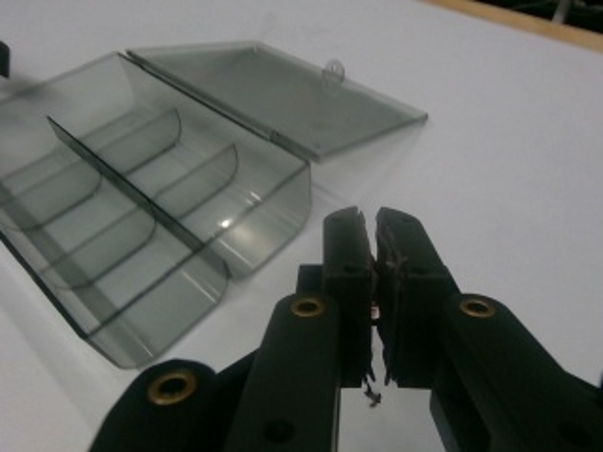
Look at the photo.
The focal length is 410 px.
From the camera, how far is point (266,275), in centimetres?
21.6 centimetres
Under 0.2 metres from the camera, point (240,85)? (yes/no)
no
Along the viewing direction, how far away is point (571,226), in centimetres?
22.4 centimetres
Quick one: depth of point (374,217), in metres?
0.237 metres
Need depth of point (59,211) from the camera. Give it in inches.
9.8 inches
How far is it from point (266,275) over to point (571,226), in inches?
6.9 inches
